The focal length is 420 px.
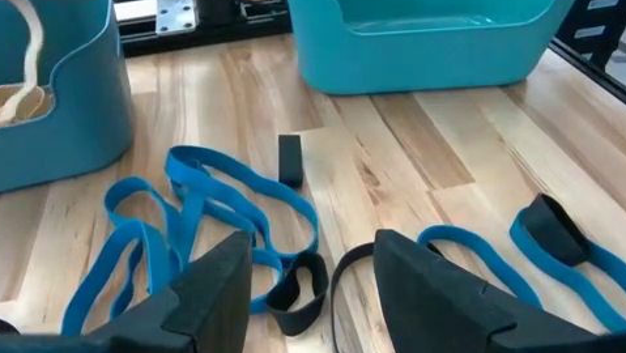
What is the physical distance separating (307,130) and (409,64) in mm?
114

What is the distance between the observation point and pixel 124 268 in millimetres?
294

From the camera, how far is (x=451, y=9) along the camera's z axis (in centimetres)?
54.0

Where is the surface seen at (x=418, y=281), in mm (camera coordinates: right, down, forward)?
(20, 20, 81)

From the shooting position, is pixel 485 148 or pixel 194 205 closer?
pixel 194 205

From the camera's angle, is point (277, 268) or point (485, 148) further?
point (485, 148)

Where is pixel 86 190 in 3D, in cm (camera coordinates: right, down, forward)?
(-19.6, 1.2, 35.2)

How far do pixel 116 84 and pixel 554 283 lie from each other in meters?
0.36

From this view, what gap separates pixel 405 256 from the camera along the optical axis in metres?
0.09

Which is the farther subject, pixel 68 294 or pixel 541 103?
pixel 541 103

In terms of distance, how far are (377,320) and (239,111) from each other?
0.830 ft

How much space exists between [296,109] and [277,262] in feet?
0.63

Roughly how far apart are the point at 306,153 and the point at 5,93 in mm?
293

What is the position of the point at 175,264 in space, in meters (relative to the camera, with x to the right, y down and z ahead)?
(-0.091, 0.058, 0.273)

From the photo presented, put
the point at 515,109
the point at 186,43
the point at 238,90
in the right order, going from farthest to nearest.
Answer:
1. the point at 186,43
2. the point at 238,90
3. the point at 515,109

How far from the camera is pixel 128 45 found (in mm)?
512

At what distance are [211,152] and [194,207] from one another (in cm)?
6.0

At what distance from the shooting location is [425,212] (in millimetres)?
331

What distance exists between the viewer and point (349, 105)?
0.43m

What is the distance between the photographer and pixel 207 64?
499 millimetres

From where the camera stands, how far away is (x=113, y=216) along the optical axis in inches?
12.29

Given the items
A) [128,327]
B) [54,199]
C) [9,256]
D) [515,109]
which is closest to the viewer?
[128,327]

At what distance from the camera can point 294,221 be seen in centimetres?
32.6
